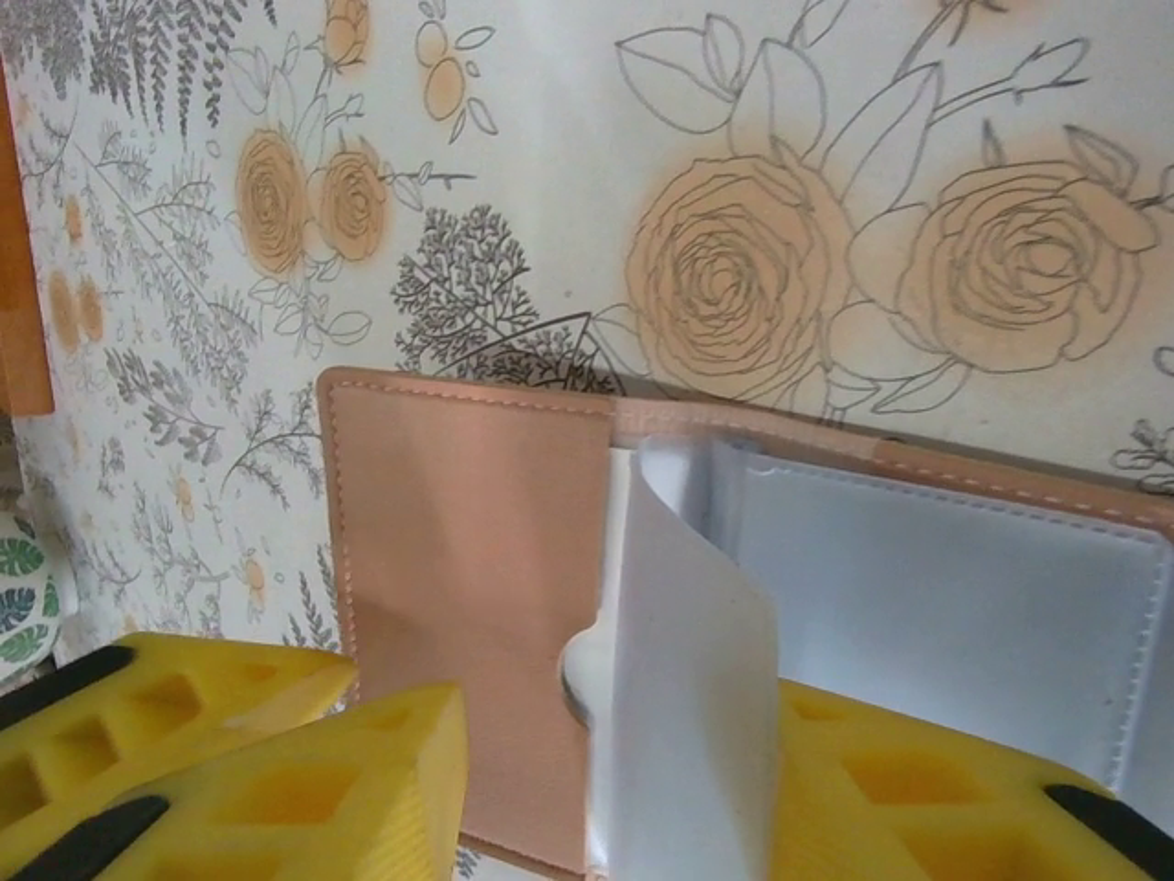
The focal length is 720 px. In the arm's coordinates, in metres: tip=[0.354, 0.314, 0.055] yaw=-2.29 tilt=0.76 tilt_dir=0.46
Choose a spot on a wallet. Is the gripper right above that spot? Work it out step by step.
Wallet: pixel (967, 595)
Spot straight below the gripper: (681, 660)
Offset right in the image ≈ 0.035 m
Offset up in the image ≈ 0.012 m
Image right, in the arm's axes = (cos(yaw), sin(yaw)) = (cos(-2.29), sin(-2.29)) = (-0.659, -0.752)
Image up, in the arm's axes = (-sin(yaw), cos(yaw)) = (0.752, -0.659)
Move = offset right × image right + offset up × image up = 0.035 × (-0.659, -0.752) + 0.012 × (0.752, -0.659) = (-0.014, -0.034) m
Target = tip + move = (0.354, 0.314) + (-0.014, -0.034) = (0.340, 0.280) m
Distance to move = √((-0.014)² + (-0.034)²) = 0.037 m
Lined up (within 0.02 m)? 0.037 ≥ 0.02, so no
